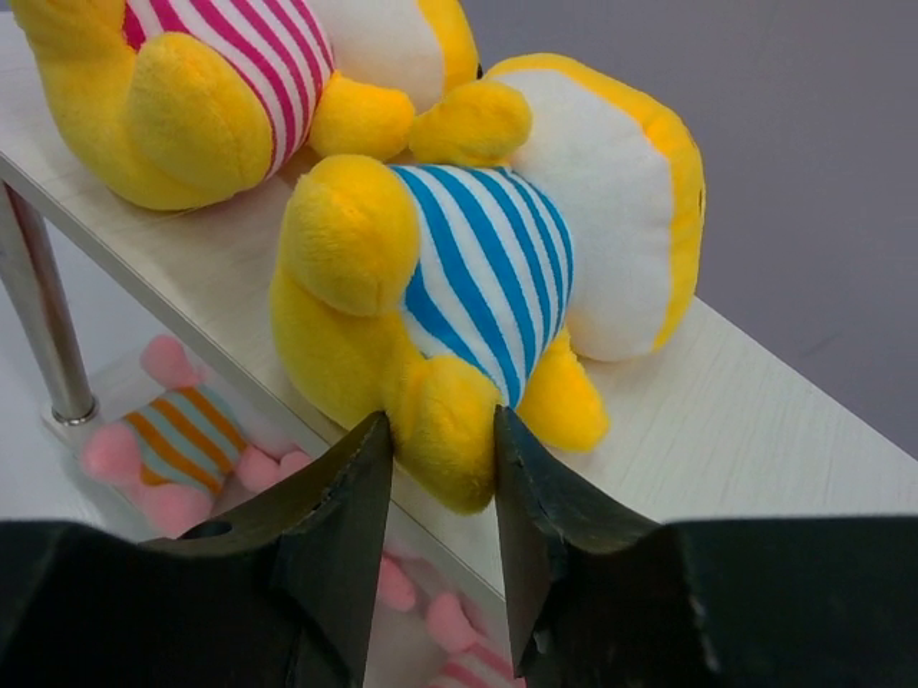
Do I correct left or right to get aligned with the thin metal shelf leg at (36,301)? left
How far past the fingertips, in the pointing direction, is the thin metal shelf leg at (36,301)? 14.4 centimeters
